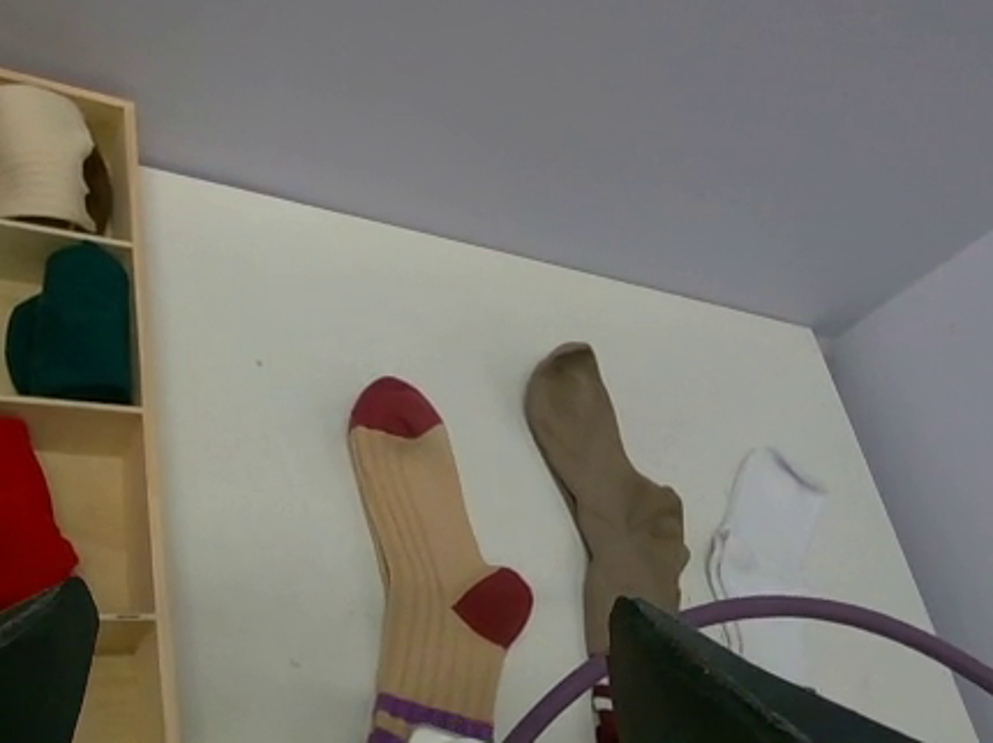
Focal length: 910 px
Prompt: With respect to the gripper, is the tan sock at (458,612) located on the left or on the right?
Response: right

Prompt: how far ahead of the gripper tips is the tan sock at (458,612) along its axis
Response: approximately 216 millimeters

